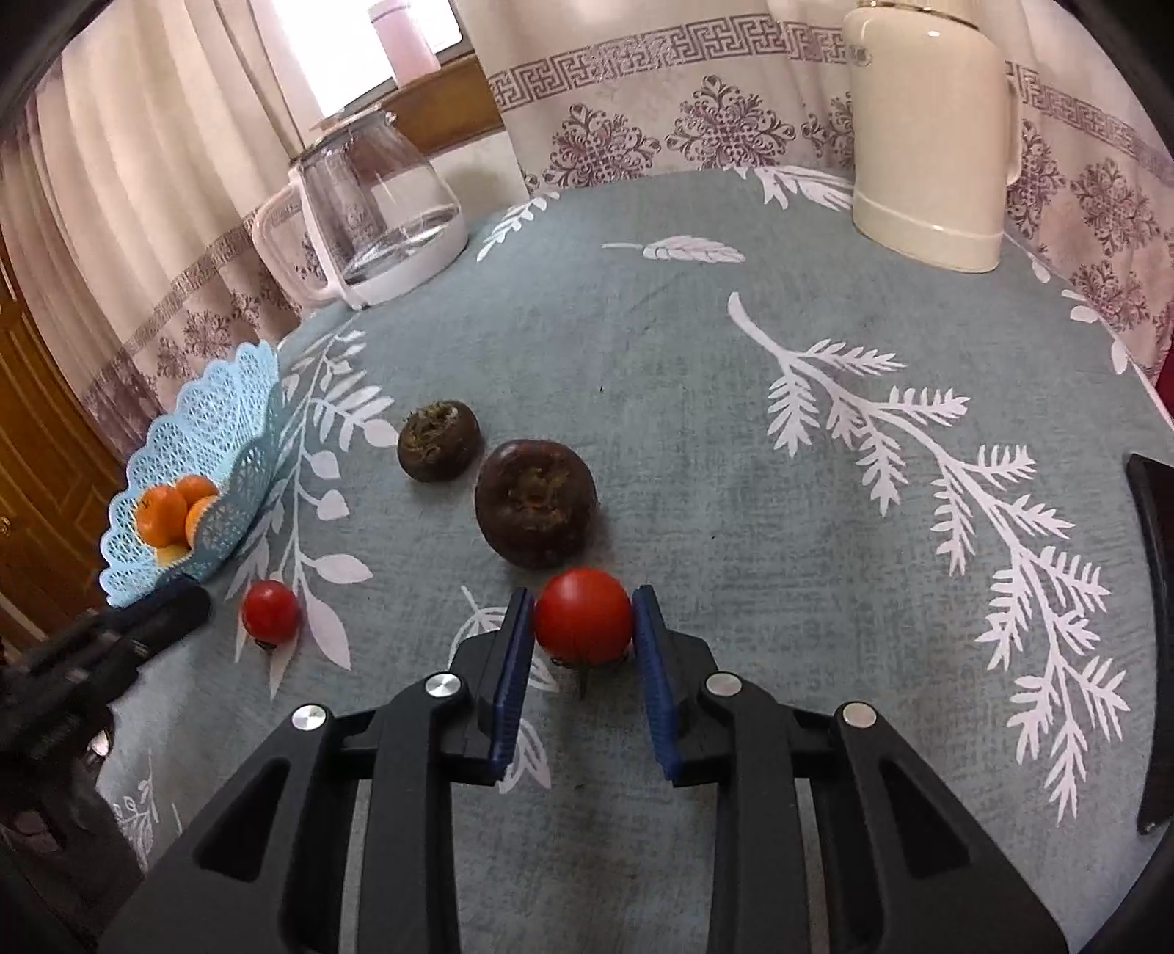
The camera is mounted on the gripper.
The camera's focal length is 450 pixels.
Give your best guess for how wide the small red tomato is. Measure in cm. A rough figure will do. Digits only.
3
